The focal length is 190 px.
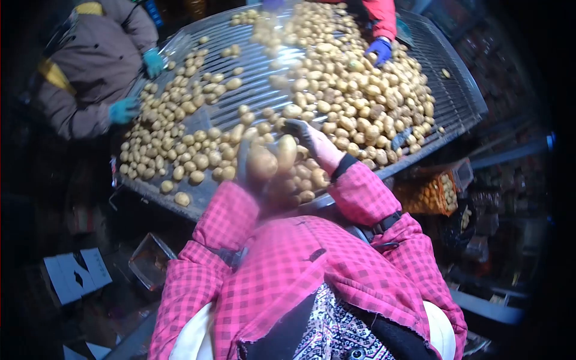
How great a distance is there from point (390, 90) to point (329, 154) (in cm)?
44.3

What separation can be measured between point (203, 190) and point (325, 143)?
408 millimetres

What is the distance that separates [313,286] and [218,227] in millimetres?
231

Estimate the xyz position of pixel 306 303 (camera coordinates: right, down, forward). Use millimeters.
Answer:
(25, 107, 130)

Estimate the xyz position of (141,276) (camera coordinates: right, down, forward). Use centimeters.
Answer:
(-72.7, 52.7, 68.2)

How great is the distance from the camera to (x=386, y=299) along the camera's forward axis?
0.117 meters

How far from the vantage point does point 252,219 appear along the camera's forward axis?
0.365 meters

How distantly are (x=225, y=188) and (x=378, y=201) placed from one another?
11.54 inches

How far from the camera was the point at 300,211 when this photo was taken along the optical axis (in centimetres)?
53.9

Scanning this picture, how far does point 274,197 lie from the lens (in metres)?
0.534

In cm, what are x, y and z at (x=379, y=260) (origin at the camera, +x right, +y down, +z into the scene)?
(12.8, 10.3, 18.9)

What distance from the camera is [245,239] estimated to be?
0.356 metres

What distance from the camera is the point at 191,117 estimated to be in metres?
0.608

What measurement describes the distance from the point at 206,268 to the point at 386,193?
36.2cm

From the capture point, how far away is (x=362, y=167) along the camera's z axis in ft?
1.096

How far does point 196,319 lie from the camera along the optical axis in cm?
15.6

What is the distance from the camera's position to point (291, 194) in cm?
54.5
